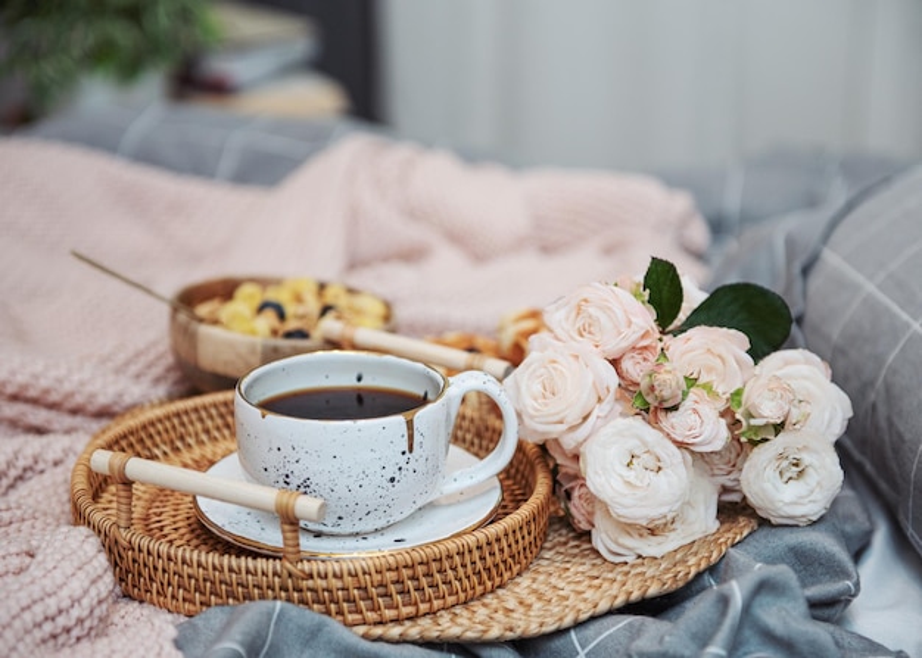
Q1. What's the z-distance of the bouquet of roses located at column 678, row 411 from the camera in cm? Number only.
A1. 85.4

Q2. what is distance between the wooden stick on tray located at column 205, row 485 and the white speckled coffee cup located at column 364, row 448
[cm] Number only.
A2. 7.7

Q3. Looking at this photo, what's the depth of the wooden stick on tray located at column 205, row 485 in cm? Number only.
A3. 80.5

Q4. In three-dimensional space, how far apart are the white saucer located at column 354, row 545 and the bouquet of roses located at column 678, row 411 in cm? Number only.
A4. 17.4

Q5. So how far is the spot at pixel column 62, row 557 from the spot at pixel column 821, row 461 in cm? Number only.
A5. 38.3

